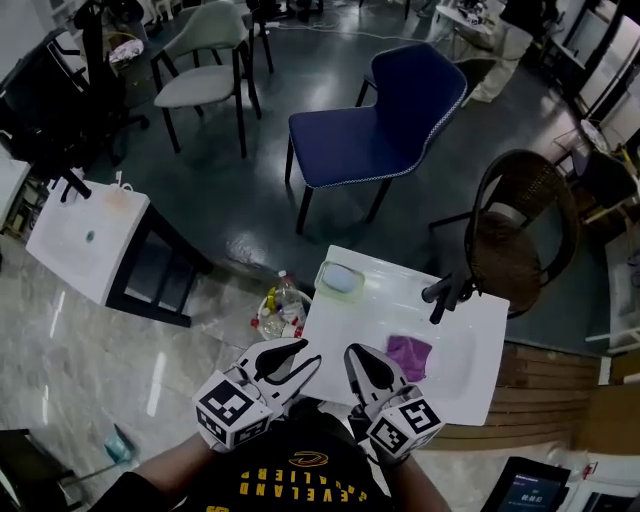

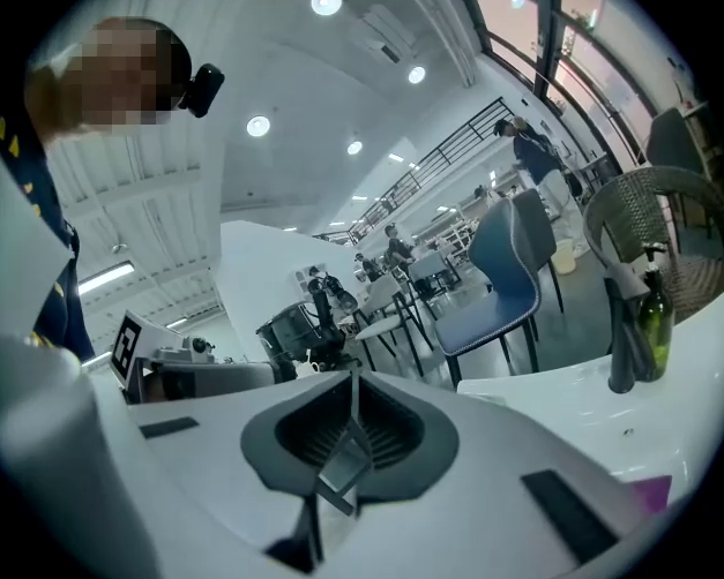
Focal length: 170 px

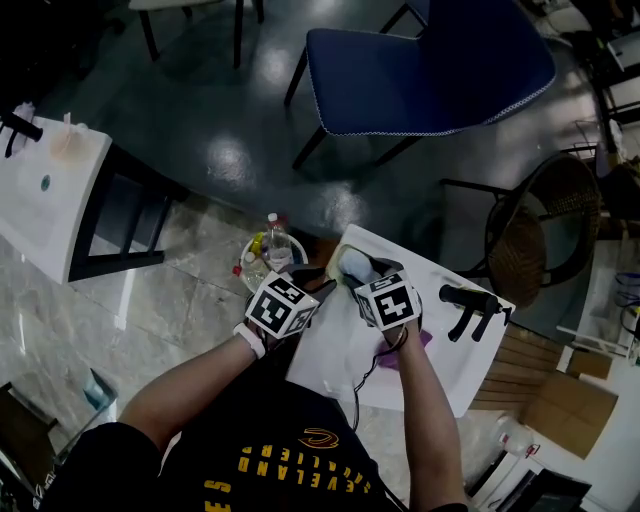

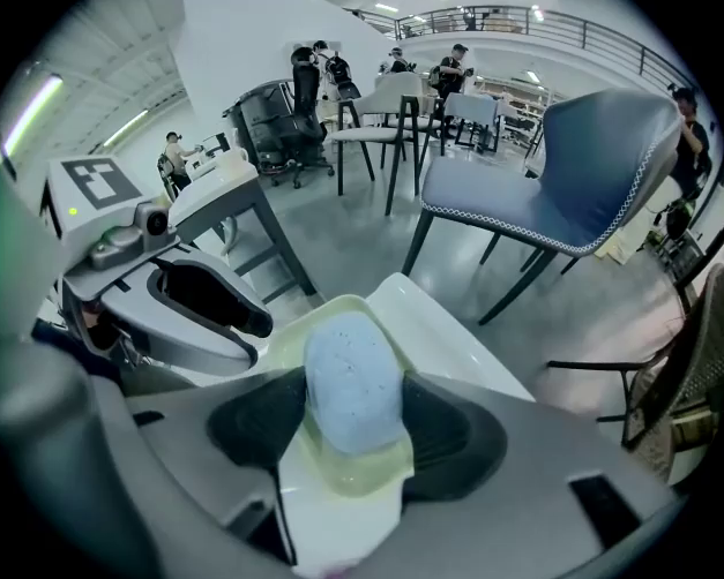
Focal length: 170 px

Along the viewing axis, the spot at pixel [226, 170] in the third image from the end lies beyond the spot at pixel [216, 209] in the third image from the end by 158 centimetres.
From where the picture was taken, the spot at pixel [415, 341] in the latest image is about 12 centimetres away.
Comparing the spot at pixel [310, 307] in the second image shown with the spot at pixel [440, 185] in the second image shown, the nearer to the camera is the spot at pixel [310, 307] in the second image shown.
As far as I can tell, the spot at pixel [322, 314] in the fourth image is 14 centimetres from the camera.
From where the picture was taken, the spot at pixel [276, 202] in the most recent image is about 126 centimetres away.
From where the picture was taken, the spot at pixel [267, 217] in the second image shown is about 480 centimetres away.
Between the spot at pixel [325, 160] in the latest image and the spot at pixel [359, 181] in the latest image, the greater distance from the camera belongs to the spot at pixel [325, 160] in the latest image.
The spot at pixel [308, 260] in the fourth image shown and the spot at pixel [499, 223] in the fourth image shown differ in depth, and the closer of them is the spot at pixel [499, 223] in the fourth image shown.
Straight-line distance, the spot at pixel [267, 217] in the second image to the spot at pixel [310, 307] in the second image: 399 centimetres.
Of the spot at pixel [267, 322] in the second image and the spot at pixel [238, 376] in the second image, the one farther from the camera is the spot at pixel [267, 322] in the second image.
